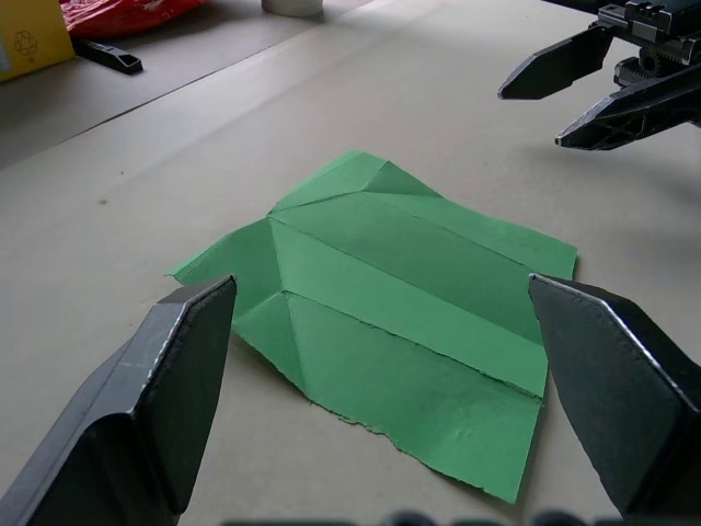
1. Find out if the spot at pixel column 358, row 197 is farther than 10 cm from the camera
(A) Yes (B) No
(A) Yes
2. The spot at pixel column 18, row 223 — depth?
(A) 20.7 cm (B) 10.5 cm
(A) 20.7 cm
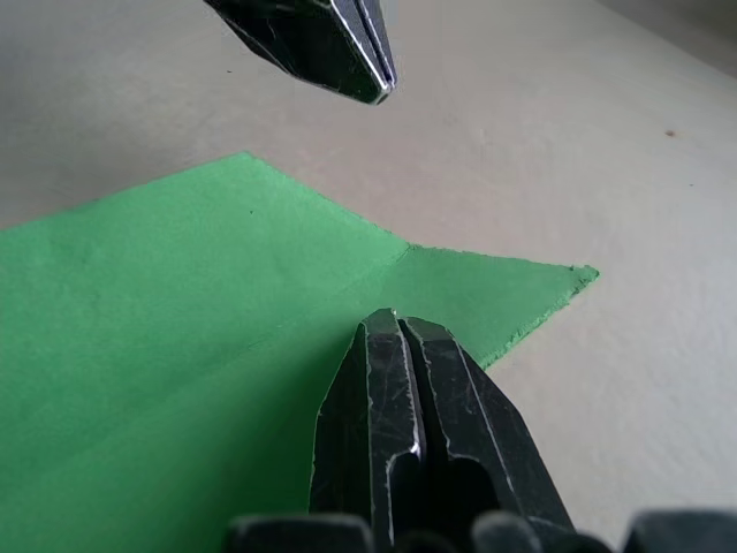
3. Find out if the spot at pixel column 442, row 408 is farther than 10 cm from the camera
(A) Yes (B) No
(B) No
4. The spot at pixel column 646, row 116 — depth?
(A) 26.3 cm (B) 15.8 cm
(B) 15.8 cm
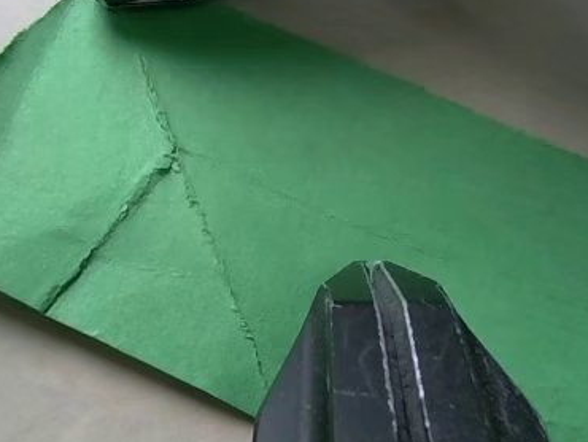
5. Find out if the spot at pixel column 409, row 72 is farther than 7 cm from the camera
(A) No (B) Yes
(B) Yes
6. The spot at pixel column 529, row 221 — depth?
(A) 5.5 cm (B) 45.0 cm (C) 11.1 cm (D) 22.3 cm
(C) 11.1 cm
